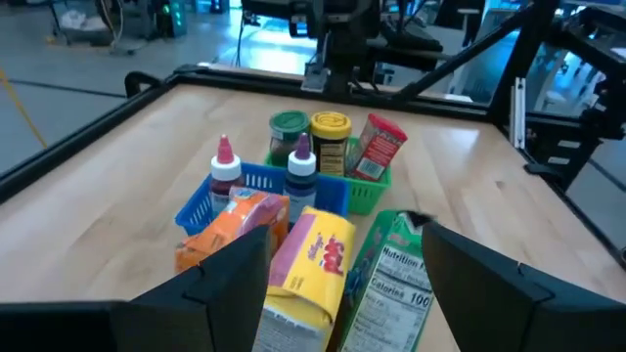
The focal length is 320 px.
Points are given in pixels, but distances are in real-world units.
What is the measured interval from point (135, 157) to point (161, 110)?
0.169 m

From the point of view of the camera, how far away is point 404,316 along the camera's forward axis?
0.543 feet

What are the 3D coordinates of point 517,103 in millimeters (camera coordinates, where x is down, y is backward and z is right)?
(-153, -628, 405)

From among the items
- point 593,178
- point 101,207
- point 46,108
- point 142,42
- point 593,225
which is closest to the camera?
point 101,207

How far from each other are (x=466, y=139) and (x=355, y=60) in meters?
0.280

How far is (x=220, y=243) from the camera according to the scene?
0.522 feet

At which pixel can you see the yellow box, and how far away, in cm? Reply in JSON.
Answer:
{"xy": [313, 264], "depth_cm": 16.4}

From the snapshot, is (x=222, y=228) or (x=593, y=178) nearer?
(x=222, y=228)

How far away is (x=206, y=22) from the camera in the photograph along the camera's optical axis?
5204 mm

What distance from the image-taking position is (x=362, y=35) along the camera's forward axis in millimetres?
473

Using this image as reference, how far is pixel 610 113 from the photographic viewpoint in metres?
0.666

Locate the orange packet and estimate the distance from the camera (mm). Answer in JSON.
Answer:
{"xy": [230, 230], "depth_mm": 166}

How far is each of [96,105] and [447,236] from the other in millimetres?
3070

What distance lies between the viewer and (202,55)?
3789 millimetres

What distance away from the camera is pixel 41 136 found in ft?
6.699

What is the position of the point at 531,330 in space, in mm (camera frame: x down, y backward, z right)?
(29, -59, 41)

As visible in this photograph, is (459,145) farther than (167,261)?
Yes

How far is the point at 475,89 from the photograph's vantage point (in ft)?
6.824

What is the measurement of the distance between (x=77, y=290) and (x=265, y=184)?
20.0 cm
